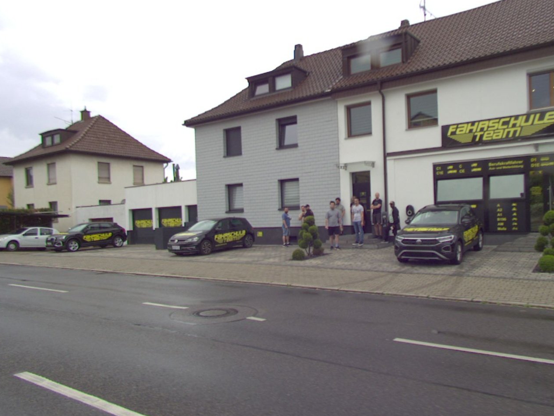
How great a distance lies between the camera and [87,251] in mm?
25724

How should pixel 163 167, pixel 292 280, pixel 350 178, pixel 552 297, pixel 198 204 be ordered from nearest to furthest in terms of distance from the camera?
pixel 552 297 → pixel 292 280 → pixel 350 178 → pixel 198 204 → pixel 163 167

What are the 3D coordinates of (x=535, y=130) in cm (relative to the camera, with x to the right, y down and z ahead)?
(868, -251, 1409)

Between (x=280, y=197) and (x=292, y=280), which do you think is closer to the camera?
(x=292, y=280)

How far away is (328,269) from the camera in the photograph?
1217 cm

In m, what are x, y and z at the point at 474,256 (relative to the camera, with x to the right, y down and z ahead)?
(5.98, 1.42, 12.74)

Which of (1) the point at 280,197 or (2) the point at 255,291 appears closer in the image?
(2) the point at 255,291

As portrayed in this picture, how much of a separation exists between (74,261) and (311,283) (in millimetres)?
12684

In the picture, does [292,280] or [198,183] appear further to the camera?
[198,183]

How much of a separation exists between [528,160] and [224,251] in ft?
41.3

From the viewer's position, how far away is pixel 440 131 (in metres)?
16.1

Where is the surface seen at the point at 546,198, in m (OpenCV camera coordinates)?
(9.01, -0.33, 13.94)

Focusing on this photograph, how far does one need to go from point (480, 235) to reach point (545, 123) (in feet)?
14.1

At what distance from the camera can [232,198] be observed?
2313 cm

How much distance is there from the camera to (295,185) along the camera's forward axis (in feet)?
67.5

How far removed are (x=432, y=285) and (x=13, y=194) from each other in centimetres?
4506

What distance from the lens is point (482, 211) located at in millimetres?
15225

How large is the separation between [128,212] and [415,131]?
63.8 ft

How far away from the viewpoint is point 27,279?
1383 centimetres

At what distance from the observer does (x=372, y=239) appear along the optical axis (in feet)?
56.2

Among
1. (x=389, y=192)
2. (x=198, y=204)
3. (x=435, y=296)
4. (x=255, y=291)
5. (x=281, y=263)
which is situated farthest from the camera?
(x=198, y=204)

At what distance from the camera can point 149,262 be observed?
54.5ft

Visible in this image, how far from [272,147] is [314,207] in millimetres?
3696
